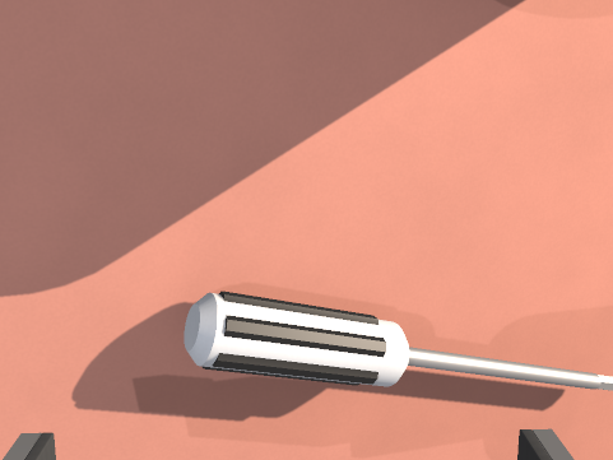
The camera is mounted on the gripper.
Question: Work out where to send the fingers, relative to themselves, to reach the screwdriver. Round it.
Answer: right 0 inches, then up 0 inches, then forward 1 inch

